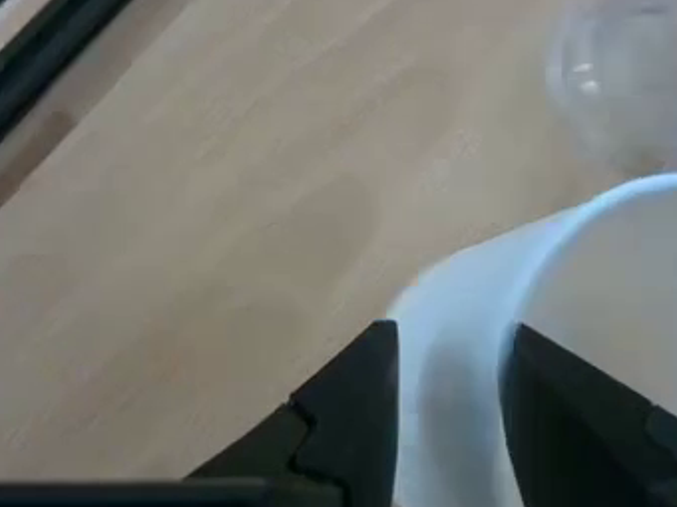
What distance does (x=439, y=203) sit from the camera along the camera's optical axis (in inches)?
7.51

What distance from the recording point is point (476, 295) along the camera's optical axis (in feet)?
0.34

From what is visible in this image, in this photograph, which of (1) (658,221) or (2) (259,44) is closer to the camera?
(1) (658,221)

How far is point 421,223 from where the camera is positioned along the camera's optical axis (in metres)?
0.19

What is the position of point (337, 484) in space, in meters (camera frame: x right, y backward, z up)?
(0.000, -0.056, -0.020)

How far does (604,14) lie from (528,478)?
181 mm

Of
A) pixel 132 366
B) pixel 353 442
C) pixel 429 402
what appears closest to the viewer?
pixel 353 442

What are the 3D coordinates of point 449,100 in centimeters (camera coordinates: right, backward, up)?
(3.4, -19.6, 4.7)

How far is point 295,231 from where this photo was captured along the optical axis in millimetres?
180

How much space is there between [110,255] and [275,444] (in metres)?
0.12

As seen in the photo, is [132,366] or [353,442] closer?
[353,442]

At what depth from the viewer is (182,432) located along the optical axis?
0.17m

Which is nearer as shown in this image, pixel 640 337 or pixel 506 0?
pixel 640 337

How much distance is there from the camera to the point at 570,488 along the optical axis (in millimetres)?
74

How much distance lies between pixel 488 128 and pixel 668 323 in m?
0.09

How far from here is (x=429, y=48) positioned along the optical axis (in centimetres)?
19.7

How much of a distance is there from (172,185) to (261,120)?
0.03 metres

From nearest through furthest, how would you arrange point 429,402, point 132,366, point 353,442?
point 353,442 < point 429,402 < point 132,366

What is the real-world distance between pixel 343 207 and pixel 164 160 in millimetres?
50

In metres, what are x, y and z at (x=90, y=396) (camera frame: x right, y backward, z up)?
(-0.060, -0.162, -0.035)

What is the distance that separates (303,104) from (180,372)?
0.08 m

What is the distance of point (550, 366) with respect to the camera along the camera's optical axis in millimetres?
84

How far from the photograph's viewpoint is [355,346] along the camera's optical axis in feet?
0.31
